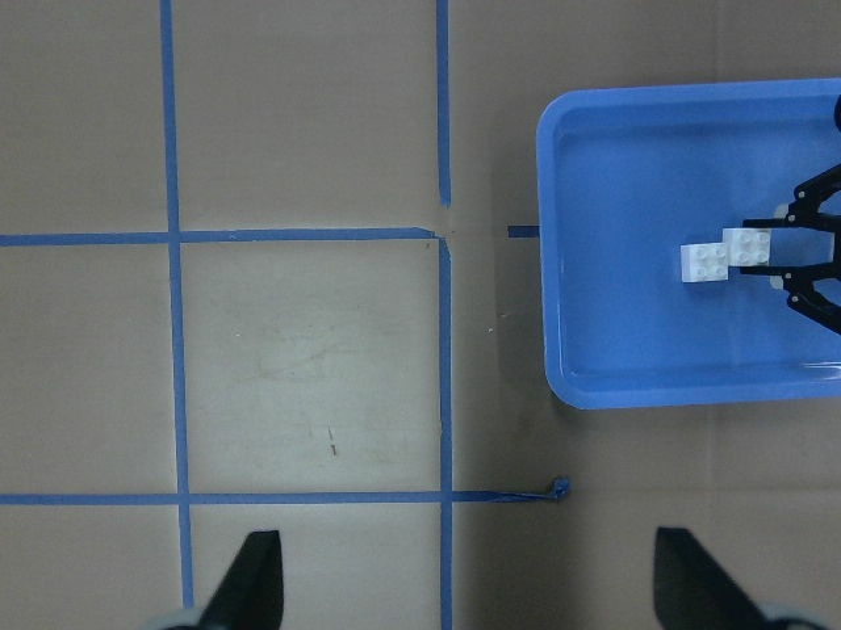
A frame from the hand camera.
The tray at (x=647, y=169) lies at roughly 532 mm from the camera.
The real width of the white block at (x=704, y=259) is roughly 37 mm.
